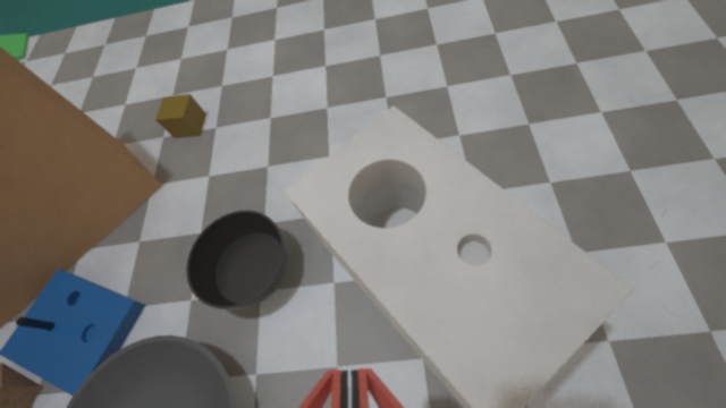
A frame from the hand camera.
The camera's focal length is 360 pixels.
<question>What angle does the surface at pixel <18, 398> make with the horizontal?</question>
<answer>90 degrees.</answer>
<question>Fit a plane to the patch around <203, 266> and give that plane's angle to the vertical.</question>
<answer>16 degrees.</answer>
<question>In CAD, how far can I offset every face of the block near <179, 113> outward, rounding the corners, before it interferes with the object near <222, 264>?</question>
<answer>10.8 centimeters.</answer>
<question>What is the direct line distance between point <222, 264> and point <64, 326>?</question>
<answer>11.0 centimeters.</answer>
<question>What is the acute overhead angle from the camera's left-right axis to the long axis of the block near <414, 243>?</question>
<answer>50 degrees.</answer>
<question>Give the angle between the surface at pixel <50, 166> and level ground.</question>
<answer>90 degrees.</answer>
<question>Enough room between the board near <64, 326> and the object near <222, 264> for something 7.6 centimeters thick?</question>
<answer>No.</answer>
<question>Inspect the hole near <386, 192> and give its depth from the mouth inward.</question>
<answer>5.4 centimeters.</answer>
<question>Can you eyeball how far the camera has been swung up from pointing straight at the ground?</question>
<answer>29 degrees.</answer>
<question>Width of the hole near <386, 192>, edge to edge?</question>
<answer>3.7 centimeters.</answer>
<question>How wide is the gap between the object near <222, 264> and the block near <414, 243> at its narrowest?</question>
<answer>1.9 centimeters.</answer>
